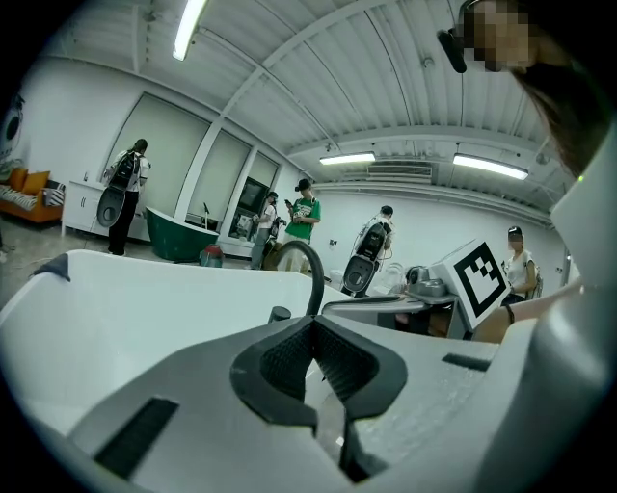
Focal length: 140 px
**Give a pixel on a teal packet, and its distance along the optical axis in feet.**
teal packet not visible

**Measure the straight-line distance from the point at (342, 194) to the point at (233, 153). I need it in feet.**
9.6

